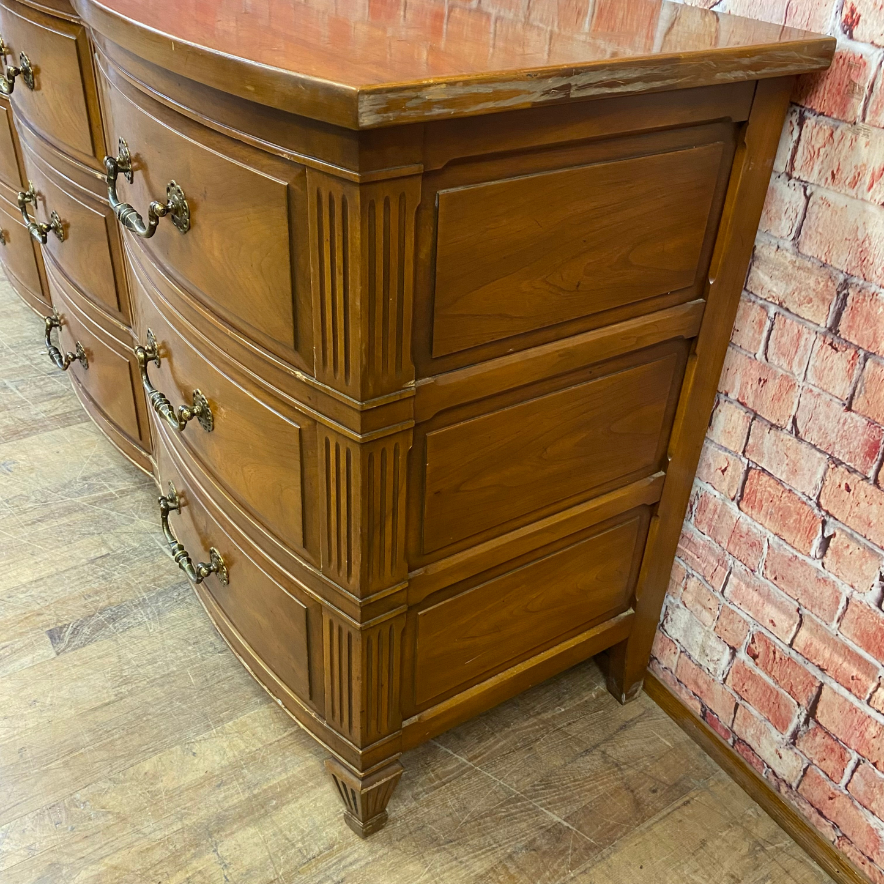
Tell me if the carved foot located at (364, 794) would slide into a 0.1 ft opening without touching the sides.
Answer:
No
